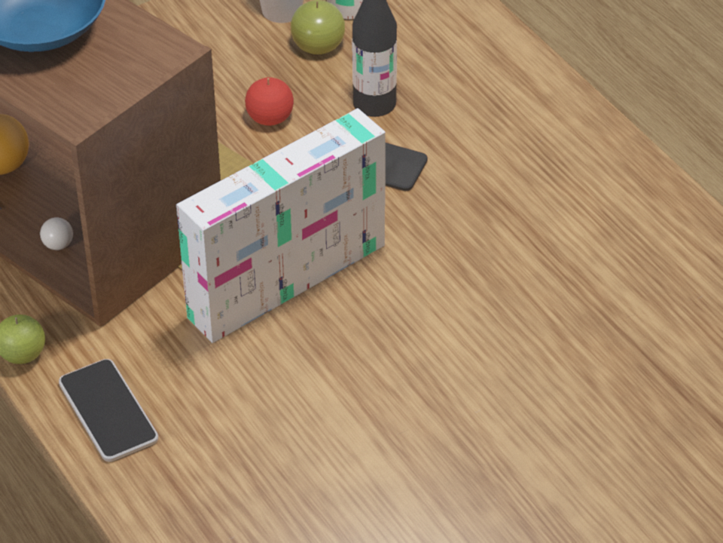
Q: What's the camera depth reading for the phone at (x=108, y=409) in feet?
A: The depth is 8.5 feet.
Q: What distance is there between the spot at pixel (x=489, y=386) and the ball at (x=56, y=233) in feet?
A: I'd say 1.9 feet.
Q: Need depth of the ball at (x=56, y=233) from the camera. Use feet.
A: It's 9.0 feet away.
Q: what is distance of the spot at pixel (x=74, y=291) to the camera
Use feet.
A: 9.0 feet, roughly.
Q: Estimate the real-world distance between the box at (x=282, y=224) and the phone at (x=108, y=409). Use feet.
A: Roughly 1.0 feet in a straight line.
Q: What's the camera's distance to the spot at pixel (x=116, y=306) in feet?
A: It's 8.9 feet away.
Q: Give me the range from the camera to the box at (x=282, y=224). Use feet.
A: Estimated at 8.6 feet.
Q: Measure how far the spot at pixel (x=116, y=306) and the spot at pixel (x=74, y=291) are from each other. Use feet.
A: It comes to 0.2 feet.
